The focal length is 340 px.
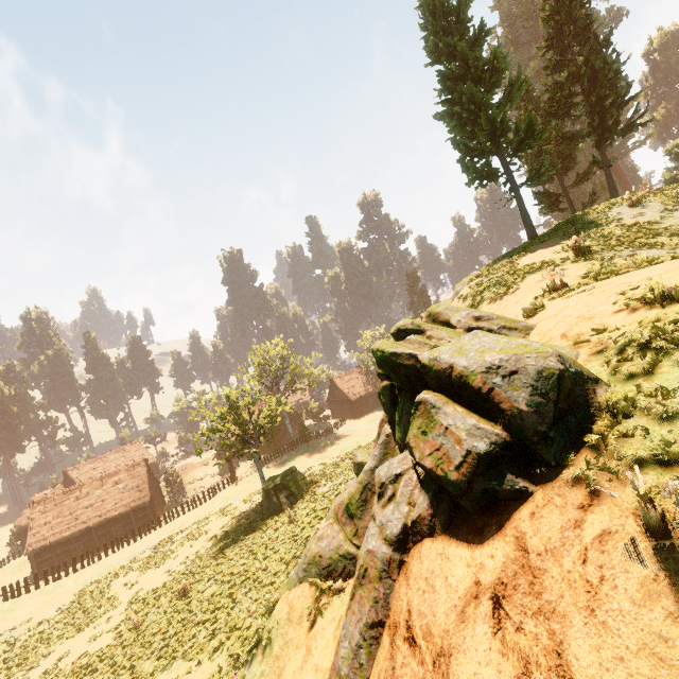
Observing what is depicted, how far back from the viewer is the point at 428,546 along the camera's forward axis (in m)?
5.12

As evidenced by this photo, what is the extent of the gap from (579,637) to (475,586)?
3.87ft

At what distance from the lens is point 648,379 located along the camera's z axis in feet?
14.2

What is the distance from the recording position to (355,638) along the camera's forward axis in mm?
5559

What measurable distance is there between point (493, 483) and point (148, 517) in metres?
49.6

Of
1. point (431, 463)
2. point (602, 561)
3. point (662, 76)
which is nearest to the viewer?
point (602, 561)

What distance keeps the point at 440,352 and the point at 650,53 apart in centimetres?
9716

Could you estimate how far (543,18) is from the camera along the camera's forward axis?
22594 mm

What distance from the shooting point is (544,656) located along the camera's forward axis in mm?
3268

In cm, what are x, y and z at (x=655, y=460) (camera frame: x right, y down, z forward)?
(334, 129, 360)

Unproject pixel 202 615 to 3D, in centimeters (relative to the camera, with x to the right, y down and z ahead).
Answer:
(-587, 1181, 1451)

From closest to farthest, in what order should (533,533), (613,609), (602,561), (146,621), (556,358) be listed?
(613,609) → (602,561) → (533,533) → (556,358) → (146,621)

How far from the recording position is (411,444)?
5.48 m

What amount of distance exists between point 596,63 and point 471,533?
1125 inches

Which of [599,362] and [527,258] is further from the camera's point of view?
[527,258]

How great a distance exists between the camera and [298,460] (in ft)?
137

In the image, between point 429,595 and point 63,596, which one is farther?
point 63,596

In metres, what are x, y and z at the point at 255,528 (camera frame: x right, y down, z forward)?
(-5.88, 13.21, 23.69)

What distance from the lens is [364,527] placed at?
8.43 metres

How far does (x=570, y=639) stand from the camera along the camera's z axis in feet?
10.5

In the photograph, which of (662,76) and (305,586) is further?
(662,76)

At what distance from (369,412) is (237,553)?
137ft

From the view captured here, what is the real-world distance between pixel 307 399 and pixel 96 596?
53.4m
